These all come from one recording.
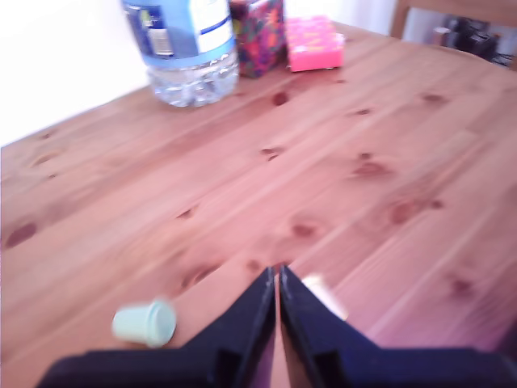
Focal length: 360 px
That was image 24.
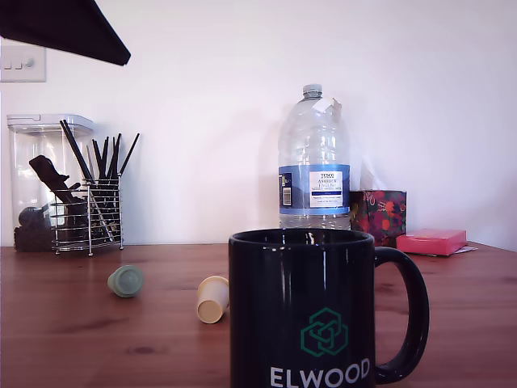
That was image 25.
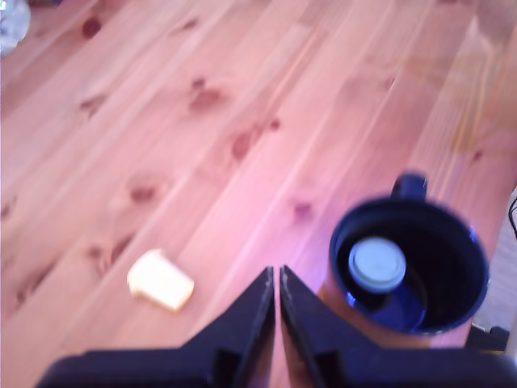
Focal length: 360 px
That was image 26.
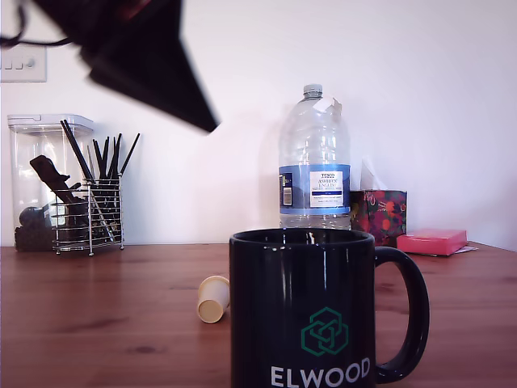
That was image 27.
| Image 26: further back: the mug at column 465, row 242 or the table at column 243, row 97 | The table |
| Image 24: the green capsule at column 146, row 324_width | 0.031 m |
